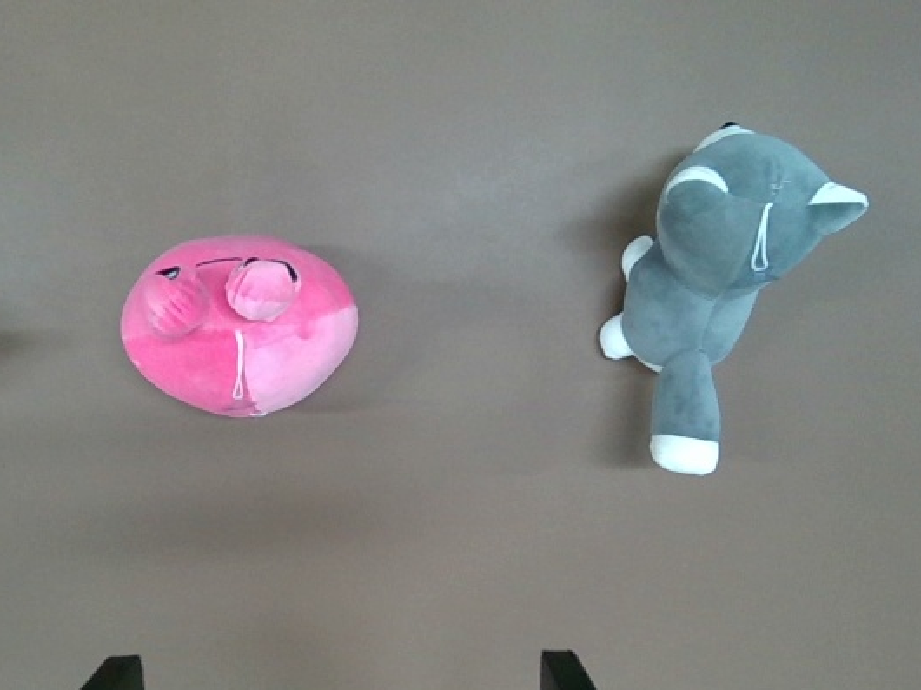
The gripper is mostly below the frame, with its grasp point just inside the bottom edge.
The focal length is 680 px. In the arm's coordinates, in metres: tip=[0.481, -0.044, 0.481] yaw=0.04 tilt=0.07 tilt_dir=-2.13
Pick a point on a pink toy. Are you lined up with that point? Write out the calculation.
Pink toy: at (242, 325)
Going straight down, the gripper lands at: (391, 394)
Error right in the image ≈ -0.102 m
Error up in the image ≈ 0.071 m
Image right, in the arm's axes = (cos(yaw), sin(yaw)) = (cos(0.04), sin(0.04)) = (0.999, 0.040)
Image up, in the arm's axes = (-sin(yaw), cos(yaw)) = (-0.040, 0.999)
Move = error right × image right + error up × image up = -0.102 × (0.999, 0.040) + 0.071 × (-0.040, 0.999) = (-0.105, 0.067) m
Goal = tip + move = (0.481, -0.044) + (-0.105, 0.067) = (0.376, 0.023) m
Length of the move = √((-0.105)² + 0.067²) = 0.125 m
Lined up (within 0.02 m)? 0.125 ≥ 0.02, so no
